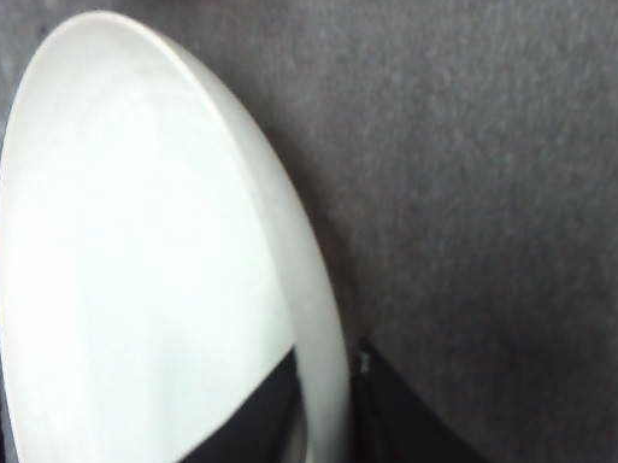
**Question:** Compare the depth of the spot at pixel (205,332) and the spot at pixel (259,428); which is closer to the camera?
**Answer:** Depth-wise, of the spot at pixel (205,332) and the spot at pixel (259,428), the nearer is the spot at pixel (259,428).

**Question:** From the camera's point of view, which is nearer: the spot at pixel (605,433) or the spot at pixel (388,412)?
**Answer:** Of the spot at pixel (605,433) and the spot at pixel (388,412), the shallower in depth is the spot at pixel (388,412).

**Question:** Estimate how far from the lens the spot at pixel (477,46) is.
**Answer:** The camera sees the spot at pixel (477,46) at a depth of 12.7 cm.

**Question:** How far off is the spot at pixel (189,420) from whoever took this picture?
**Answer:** The distance from the camera to the spot at pixel (189,420) comes out to 18.9 cm.

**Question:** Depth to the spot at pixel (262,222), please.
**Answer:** Relative to the camera, the spot at pixel (262,222) sits at a depth of 10.6 cm.

